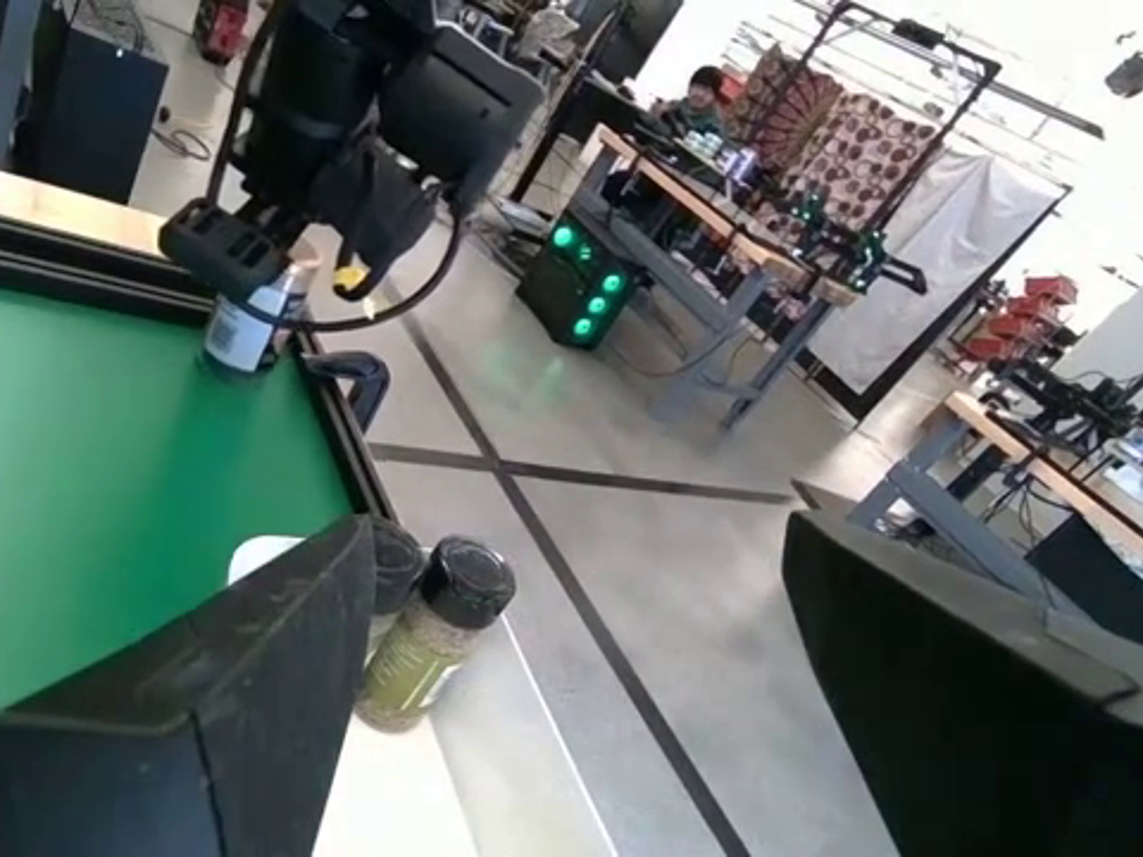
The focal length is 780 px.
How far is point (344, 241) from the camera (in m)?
0.45
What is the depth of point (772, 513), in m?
3.30
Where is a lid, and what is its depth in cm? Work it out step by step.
Pixel: (470, 582)
Opposite edges: (432, 561), (503, 609)
Apparent size = √((503 - 432)² + (609 - 561)²) = 86 px
Actual size ≈ 4.1 cm
Depth = focal length · actual size / apparent size = 780 · 4.1 / 86 = 37.2 cm
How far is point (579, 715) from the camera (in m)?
1.76
